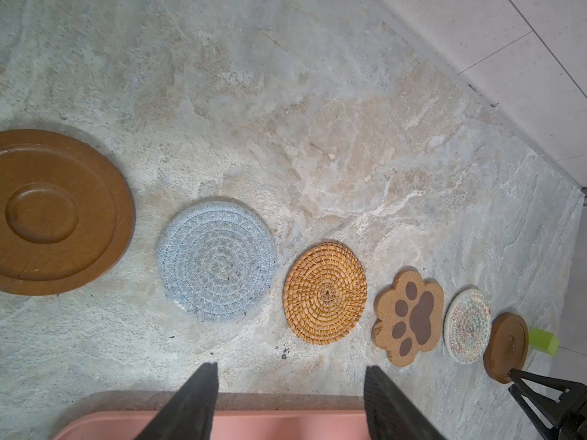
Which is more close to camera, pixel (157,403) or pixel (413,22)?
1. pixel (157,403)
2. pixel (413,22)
1
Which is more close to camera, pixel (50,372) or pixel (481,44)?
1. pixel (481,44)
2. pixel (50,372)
2
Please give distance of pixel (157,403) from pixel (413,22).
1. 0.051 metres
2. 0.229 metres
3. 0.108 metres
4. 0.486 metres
4
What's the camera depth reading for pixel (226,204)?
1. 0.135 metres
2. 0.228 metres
2
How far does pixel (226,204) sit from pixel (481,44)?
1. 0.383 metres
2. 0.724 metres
1
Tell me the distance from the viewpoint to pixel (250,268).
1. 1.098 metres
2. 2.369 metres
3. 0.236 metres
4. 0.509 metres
3
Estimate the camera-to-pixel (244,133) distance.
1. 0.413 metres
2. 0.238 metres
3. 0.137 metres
2
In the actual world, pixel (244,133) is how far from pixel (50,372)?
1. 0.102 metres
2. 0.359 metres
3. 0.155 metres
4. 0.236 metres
4
